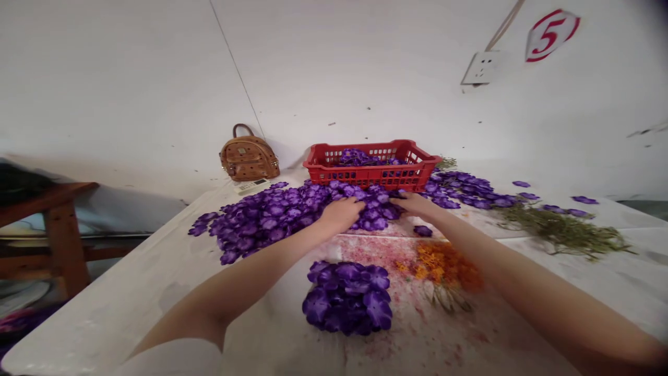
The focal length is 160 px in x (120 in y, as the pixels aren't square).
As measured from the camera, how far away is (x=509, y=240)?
341mm

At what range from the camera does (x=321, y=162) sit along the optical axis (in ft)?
2.17

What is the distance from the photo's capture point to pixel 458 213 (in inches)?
16.36

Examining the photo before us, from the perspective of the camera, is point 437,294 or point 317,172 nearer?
point 437,294

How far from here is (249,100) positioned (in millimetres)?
555

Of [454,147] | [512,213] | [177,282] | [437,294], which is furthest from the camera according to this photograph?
[454,147]

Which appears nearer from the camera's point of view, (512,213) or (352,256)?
(352,256)

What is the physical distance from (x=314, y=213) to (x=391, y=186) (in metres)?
0.26

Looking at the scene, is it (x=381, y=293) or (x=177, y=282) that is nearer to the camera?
(x=381, y=293)

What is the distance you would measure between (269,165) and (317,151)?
19.7 centimetres

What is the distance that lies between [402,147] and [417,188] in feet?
0.77

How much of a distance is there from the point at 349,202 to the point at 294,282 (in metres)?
0.22

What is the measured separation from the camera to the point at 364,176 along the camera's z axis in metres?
0.47

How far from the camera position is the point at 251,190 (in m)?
0.57

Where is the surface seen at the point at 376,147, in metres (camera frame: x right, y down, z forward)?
(0.200, -0.206, 0.652)

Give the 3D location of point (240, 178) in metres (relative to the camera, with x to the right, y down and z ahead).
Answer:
(-0.339, -0.038, 0.642)

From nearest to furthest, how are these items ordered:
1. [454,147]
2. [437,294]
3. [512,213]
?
[437,294] → [512,213] → [454,147]

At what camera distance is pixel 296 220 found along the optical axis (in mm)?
416

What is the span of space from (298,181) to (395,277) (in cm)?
48.2

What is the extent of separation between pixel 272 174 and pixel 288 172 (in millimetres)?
74

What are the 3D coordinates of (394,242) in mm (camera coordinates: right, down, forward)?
(148, 163, 354)

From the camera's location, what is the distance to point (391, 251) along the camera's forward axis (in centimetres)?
33.3

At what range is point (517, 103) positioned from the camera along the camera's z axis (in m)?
0.53
